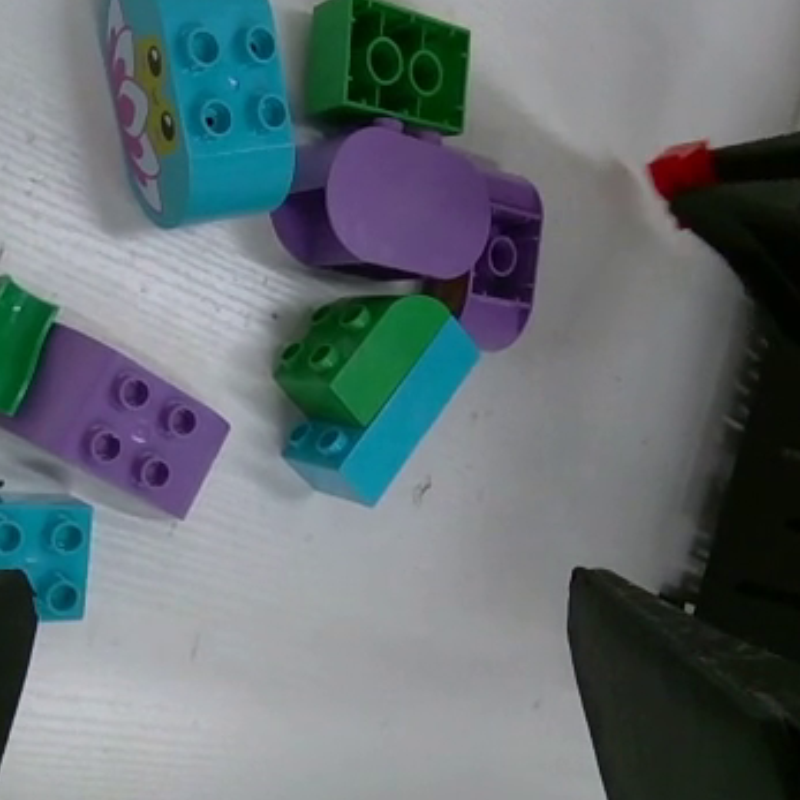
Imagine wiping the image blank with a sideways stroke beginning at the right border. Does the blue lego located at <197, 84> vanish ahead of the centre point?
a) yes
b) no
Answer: b
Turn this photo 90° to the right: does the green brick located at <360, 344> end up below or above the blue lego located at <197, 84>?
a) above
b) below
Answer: b
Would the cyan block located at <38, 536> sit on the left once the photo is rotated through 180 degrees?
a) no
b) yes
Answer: a
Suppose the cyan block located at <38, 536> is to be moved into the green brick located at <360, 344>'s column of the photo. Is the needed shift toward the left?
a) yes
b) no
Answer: b
